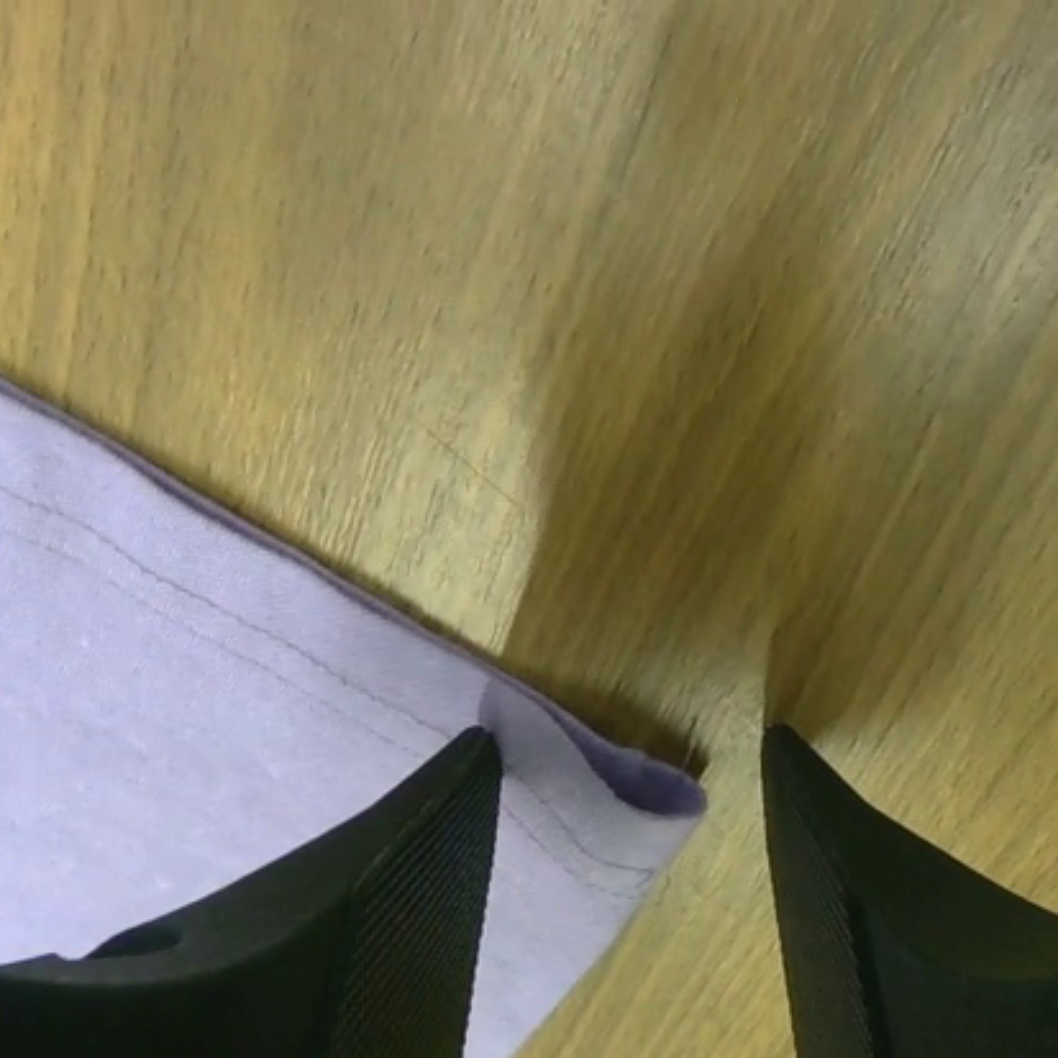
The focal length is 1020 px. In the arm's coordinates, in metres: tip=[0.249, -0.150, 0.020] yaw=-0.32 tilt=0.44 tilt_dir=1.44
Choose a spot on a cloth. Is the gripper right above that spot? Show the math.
Cloth: at (113, 698)
Where the gripper would land: (630, 739)
Offset right in the picture ~ -0.081 m
Offset up in the picture ~ 0.004 m
Picture right, in the arm's axes = (cos(yaw), sin(yaw)) = (cos(-0.32), sin(-0.32)) = (0.949, -0.315)
Picture up, in the arm's axes = (-sin(yaw), cos(yaw)) = (0.315, 0.949)
Move = offset right * picture right + offset up * picture up = -0.081 * (0.949, -0.315) + 0.004 * (0.315, 0.949) = (-0.076, 0.029) m
Goal = tip + move = (0.249, -0.150) + (-0.076, 0.029) = (0.173, -0.121) m
Length of the move = sqrt((-0.076)**2 + 0.029**2) = 0.081 m
Lined up (within 0.02 m)? 0.081 >= 0.02, so no
